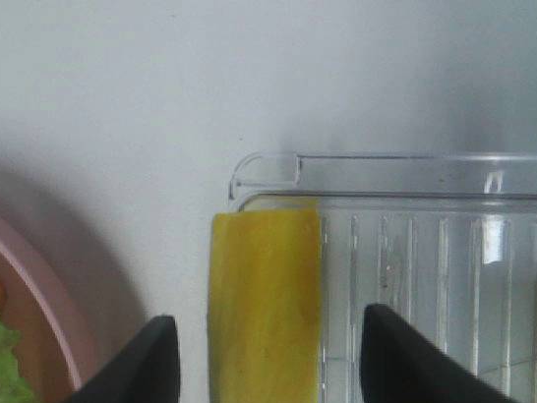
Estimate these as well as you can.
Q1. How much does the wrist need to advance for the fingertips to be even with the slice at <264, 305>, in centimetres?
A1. Approx. 2.5 centimetres.

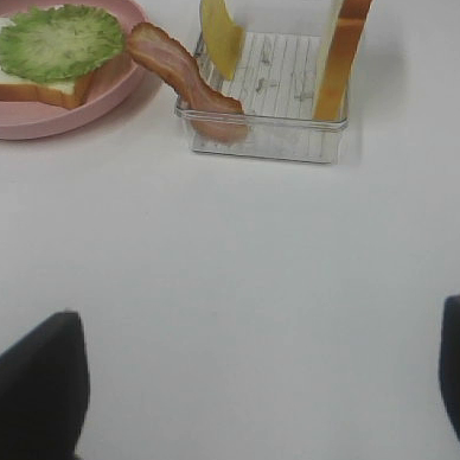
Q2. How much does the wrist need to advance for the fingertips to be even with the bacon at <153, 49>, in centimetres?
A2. Approx. 35.6 centimetres.

